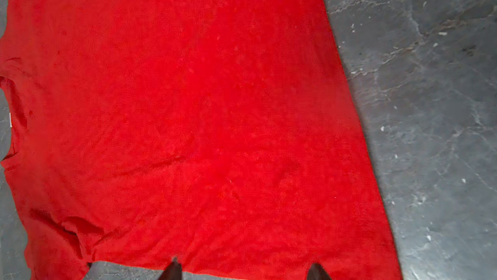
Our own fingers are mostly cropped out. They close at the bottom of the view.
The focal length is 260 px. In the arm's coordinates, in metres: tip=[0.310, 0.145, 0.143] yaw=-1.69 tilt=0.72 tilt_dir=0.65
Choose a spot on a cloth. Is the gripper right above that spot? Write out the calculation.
Cloth: at (189, 145)
Spot straight below the gripper: (331, 195)
Error right in the image ≈ -0.146 m
Error up in the image ≈ 0.033 m
Image right, in the arm's axes = (cos(yaw), sin(yaw)) = (cos(-1.69), sin(-1.69)) = (-0.119, -0.993)
Image up, in the arm's axes = (-sin(yaw), cos(yaw)) = (0.993, -0.119)
Move = error right × image right + error up × image up = -0.146 × (-0.119, -0.993) + 0.033 × (0.993, -0.119) = (0.050, 0.141) m
Target = tip + move = (0.310, 0.145) + (0.050, 0.141) = (0.360, 0.286) m
Length of the move = √(0.050² + 0.141²) = 0.150 m
Lined up (within 0.02 m)? 0.150 ≥ 0.02, so no
